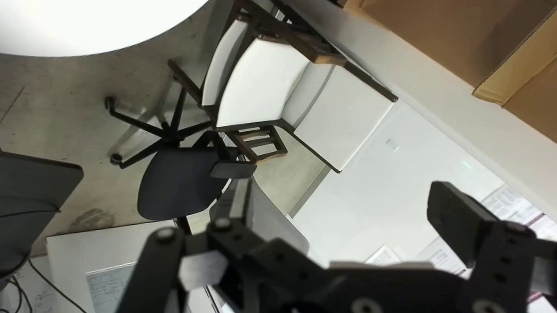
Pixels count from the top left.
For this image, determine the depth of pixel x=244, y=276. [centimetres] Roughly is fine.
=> 10
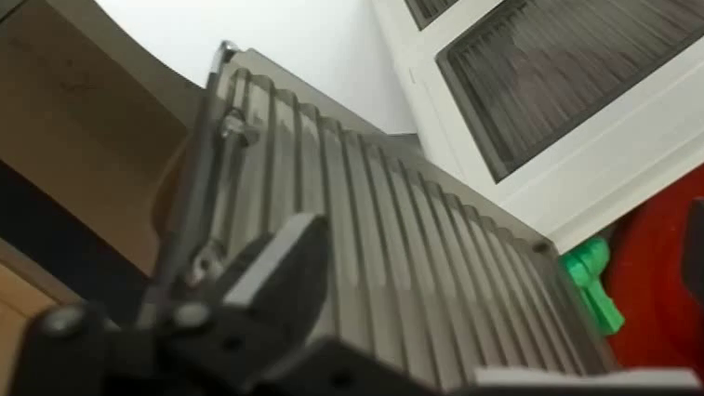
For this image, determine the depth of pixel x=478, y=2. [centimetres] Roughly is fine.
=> 61
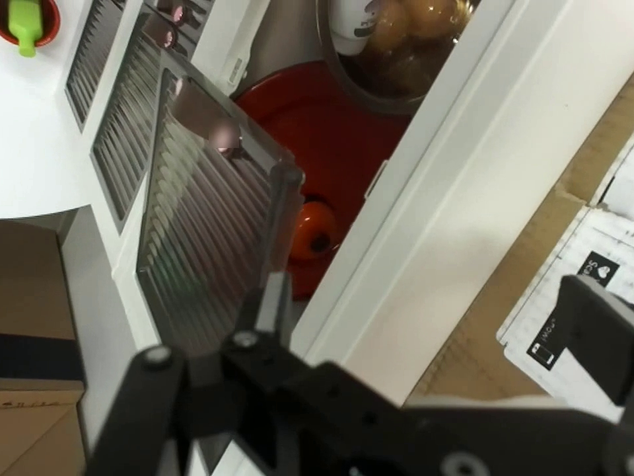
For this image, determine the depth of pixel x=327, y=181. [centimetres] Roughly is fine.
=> 50
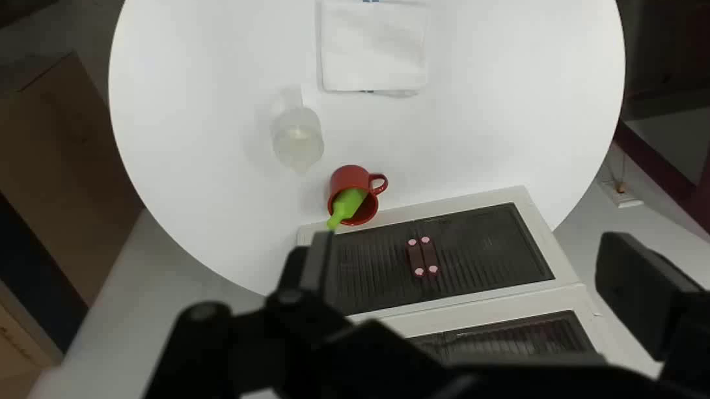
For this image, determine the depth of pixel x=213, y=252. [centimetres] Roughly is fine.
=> 102
